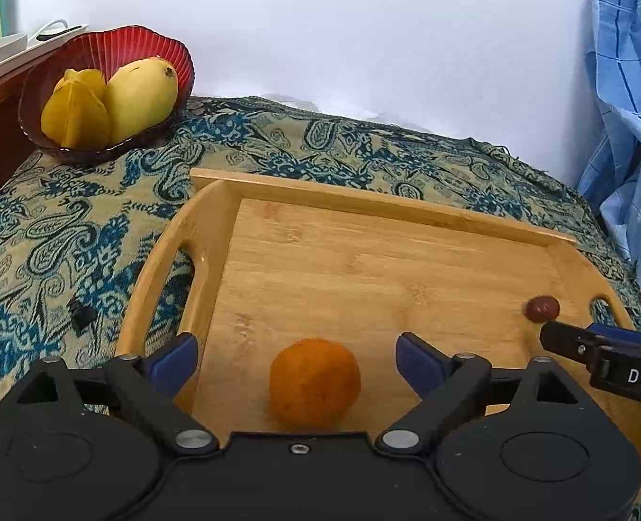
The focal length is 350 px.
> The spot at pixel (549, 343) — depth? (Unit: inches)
7.5
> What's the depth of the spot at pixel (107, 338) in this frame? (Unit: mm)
172
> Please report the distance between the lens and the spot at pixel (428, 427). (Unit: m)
0.065
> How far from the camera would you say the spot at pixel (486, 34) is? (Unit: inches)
17.7
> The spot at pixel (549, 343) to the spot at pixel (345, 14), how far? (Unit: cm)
50.7
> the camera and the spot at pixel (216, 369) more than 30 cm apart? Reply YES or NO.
NO.
